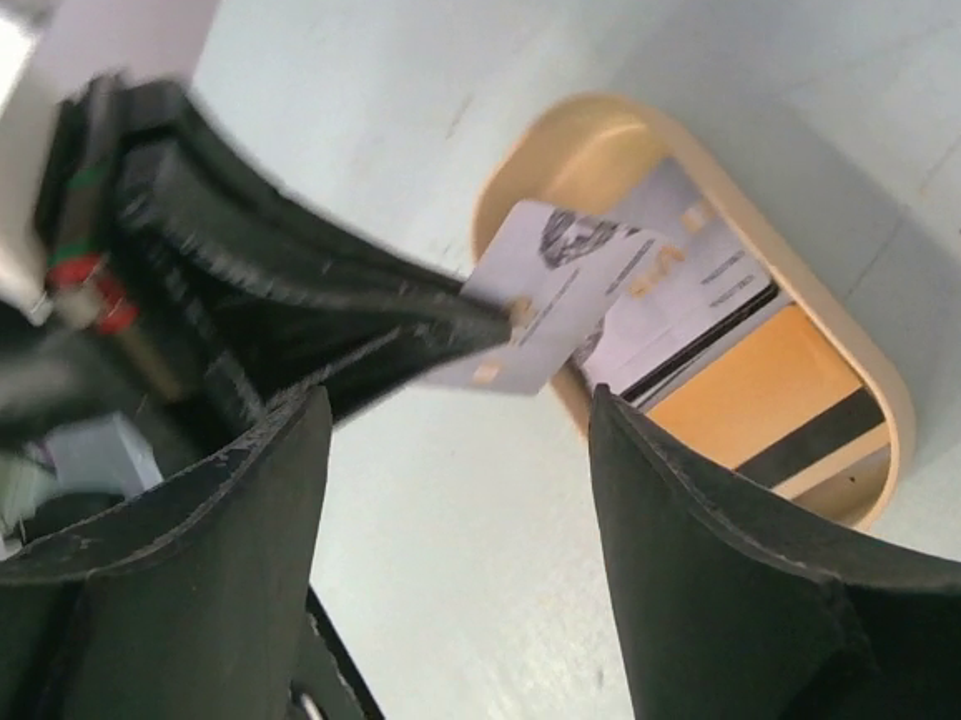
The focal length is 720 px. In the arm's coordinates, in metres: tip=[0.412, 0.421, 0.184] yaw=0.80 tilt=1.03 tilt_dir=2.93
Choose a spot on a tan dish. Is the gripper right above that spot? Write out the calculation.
Tan dish: pixel (602, 138)
Going straight down, the gripper lands at: (729, 344)
Offset right in the picture ≈ -0.067 m
Offset up in the picture ≈ 0.084 m
Picture right, in the arm's axes = (cos(yaw), sin(yaw)) = (cos(0.80), sin(0.80)) = (0.697, 0.717)
Picture up, in the arm's axes = (-sin(yaw), cos(yaw)) = (-0.717, 0.697)
Move = offset right · picture right + offset up · picture up = -0.067 · (0.697, 0.717) + 0.084 · (-0.717, 0.697) = (-0.107, 0.011) m
New position = tip + move = (0.412, 0.421) + (-0.107, 0.011) = (0.305, 0.432) m
Distance to move = √((-0.107)² + 0.011²) = 0.108 m
Lined up (within 0.02 m)? 0.108 ≥ 0.02, so no
